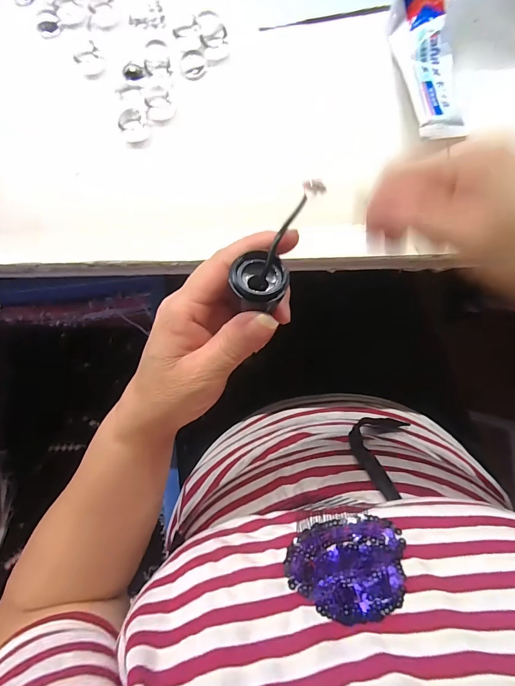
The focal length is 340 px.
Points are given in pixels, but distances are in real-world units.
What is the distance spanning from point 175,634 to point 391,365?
1.607 feet

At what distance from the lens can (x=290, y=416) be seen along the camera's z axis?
0.379 m

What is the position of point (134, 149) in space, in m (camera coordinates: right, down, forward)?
(-0.097, -0.153, 0.268)

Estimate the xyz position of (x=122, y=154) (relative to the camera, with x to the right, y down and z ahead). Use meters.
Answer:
(-0.106, -0.148, 0.267)

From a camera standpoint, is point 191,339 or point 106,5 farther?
point 106,5

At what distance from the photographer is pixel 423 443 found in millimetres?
341

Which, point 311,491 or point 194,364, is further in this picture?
point 311,491

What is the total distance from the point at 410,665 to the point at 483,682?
0.098 feet

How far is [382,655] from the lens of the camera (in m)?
0.167

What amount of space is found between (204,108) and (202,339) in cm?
20.3

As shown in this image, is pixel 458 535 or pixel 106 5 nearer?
pixel 458 535

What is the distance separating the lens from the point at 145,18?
0.267 meters

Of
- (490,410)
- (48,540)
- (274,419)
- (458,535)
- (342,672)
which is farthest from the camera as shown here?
(490,410)

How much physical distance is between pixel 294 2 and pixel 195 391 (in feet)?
0.983

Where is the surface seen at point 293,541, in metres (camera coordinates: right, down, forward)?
(0.022, 0.125, 0.214)

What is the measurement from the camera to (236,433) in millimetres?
390

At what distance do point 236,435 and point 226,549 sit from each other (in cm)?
17.2

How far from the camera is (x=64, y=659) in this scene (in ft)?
0.654

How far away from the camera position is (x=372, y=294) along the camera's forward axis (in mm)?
564

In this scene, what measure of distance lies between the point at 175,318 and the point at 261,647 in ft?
0.568

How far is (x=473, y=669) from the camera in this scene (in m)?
0.154

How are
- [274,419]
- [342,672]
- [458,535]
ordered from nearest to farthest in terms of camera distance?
[342,672] < [458,535] < [274,419]

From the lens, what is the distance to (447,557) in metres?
0.195
